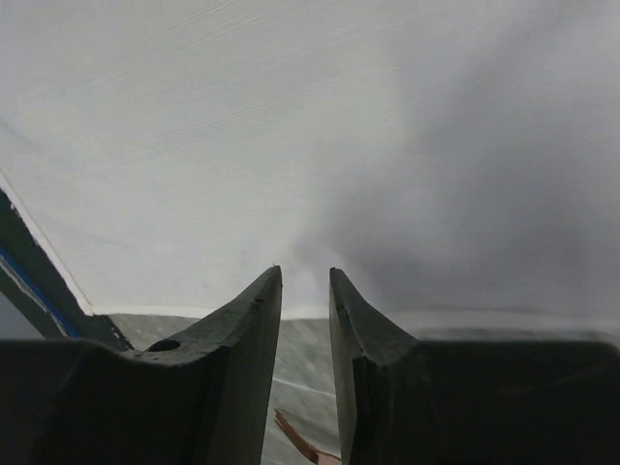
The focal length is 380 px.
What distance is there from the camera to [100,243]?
25.3 cm

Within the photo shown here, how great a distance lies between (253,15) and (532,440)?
14.6 centimetres

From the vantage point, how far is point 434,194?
14.5cm

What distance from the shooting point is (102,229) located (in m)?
0.242

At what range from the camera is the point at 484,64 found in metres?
0.116

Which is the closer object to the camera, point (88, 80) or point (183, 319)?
point (88, 80)

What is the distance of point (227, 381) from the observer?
0.222 ft

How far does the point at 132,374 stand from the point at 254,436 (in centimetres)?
6.5

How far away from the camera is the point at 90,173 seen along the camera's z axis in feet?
0.713

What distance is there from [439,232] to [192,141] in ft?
0.384

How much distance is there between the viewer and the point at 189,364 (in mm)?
53

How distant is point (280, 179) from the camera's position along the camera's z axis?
0.168 m

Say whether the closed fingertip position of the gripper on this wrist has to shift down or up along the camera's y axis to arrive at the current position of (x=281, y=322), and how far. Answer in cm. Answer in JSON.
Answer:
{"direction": "down", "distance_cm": 3.5}

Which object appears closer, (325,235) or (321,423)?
(325,235)

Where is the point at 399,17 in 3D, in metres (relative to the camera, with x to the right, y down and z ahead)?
(0.026, -0.066, 0.118)

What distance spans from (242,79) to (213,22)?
0.022 metres

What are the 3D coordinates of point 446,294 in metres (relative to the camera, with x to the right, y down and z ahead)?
(0.057, 0.029, 0.168)

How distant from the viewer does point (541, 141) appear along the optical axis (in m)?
0.121

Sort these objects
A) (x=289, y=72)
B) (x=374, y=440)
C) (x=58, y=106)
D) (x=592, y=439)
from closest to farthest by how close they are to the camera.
(x=592, y=439) < (x=374, y=440) < (x=289, y=72) < (x=58, y=106)

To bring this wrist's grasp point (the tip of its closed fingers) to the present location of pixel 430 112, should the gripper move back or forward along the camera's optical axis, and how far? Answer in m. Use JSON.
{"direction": "back", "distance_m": 0.020}

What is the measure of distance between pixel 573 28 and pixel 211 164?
0.472 feet

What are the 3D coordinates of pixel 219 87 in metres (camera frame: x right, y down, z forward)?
(-0.040, -0.058, 0.155)

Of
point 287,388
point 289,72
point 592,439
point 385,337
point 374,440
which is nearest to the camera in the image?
point 592,439

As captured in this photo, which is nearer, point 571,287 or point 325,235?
point 571,287

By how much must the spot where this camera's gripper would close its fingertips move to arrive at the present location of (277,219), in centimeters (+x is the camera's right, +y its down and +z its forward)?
(-1.4, -2.4, 3.2)

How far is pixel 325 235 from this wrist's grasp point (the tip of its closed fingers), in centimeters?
3.2

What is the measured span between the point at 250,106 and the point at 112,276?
186mm
